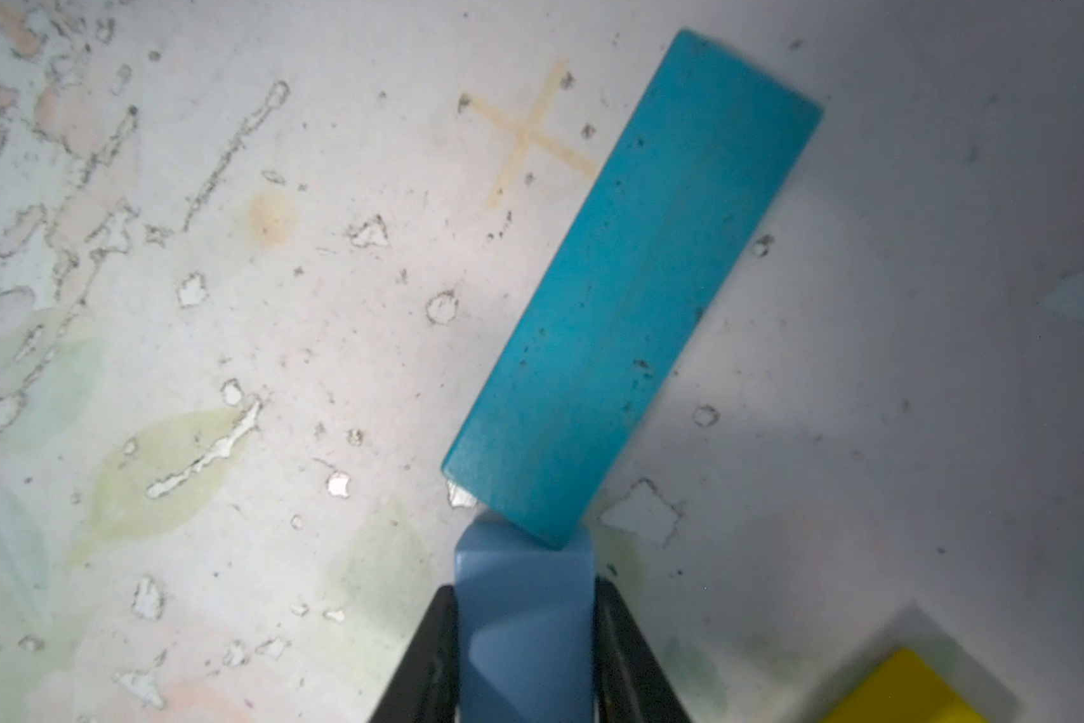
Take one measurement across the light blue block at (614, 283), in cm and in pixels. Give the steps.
Actual size ≈ 2.8 cm
Endpoints: (557, 251), (693, 329)
Size in pixels = √((693 - 557)² + (329 - 251)²) = 157 px
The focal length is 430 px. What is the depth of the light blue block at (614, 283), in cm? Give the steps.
Distance from the camera = focal length · actual size / size in pixels = 430 · 2.8 / 157 = 7.7 cm
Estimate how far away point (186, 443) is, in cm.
10.8
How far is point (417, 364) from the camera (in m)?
0.100
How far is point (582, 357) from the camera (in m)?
0.080
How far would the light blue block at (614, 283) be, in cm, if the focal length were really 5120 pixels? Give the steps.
Distance from the camera = focal length · actual size / size in pixels = 5120 · 2.8 / 157 = 91.3 cm
